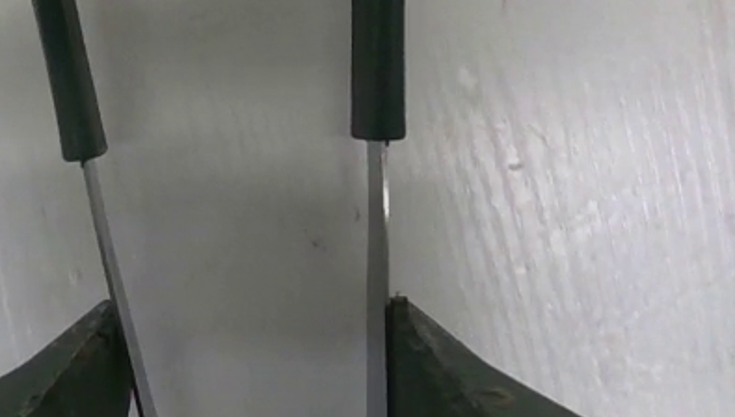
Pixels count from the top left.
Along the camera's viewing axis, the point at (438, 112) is 6 inches out.
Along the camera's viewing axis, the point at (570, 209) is 6 inches out.
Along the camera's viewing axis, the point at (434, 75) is 6 inches out.
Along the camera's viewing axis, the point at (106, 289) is 6 inches out.
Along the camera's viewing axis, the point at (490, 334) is 6 inches out.
